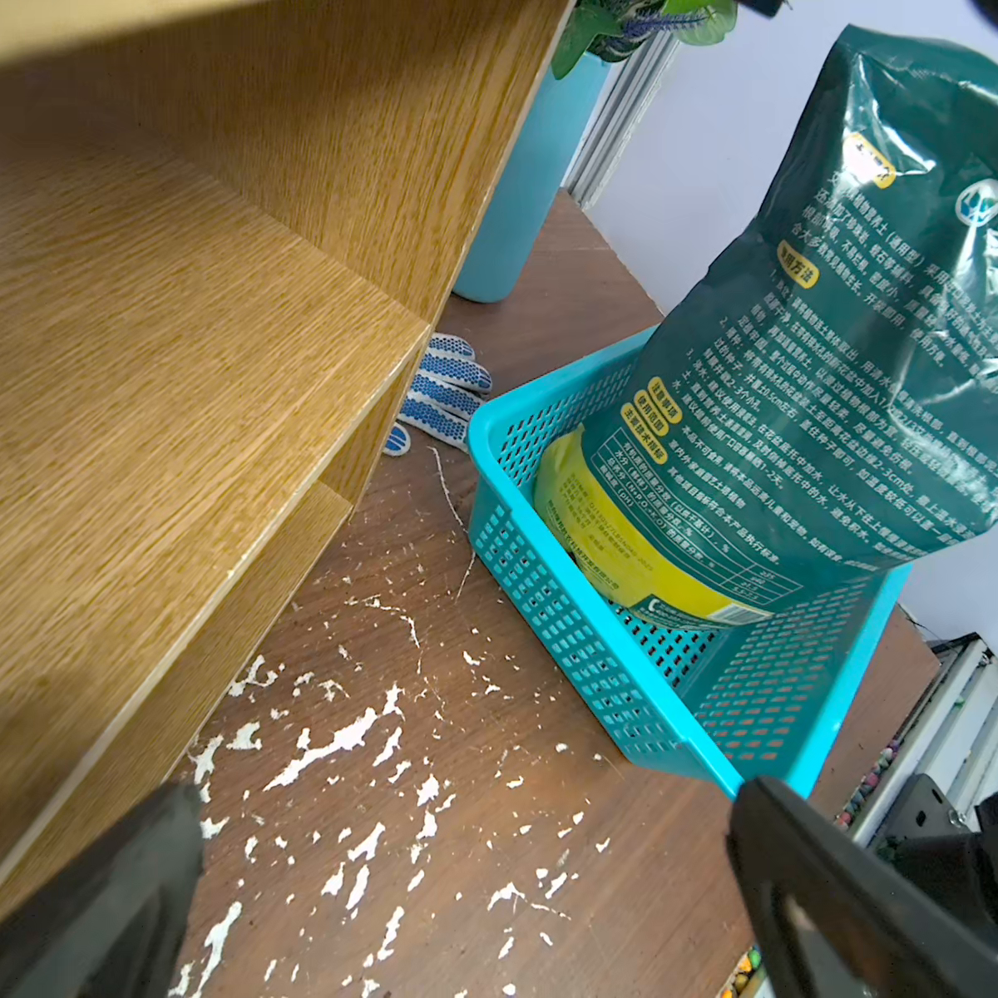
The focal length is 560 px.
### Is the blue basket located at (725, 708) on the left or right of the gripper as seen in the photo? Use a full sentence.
To reach the blue basket located at (725, 708), the hand has to go right.

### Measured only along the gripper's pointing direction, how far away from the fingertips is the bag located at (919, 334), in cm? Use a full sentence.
In the gripper's forward direction, the gap from the tips to the bag located at (919, 334) measures 21 cm.

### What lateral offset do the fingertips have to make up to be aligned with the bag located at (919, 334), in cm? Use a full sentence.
Measured sideways from the fingers, the position of the bag located at (919, 334) is 22 cm right.

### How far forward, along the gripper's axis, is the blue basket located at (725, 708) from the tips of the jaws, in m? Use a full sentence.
Along the tool axis, the blue basket located at (725, 708) sits beyond the tool tip by 0.22 m.

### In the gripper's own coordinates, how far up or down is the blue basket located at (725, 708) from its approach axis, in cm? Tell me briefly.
It's 21 cm down in the gripper's frame.

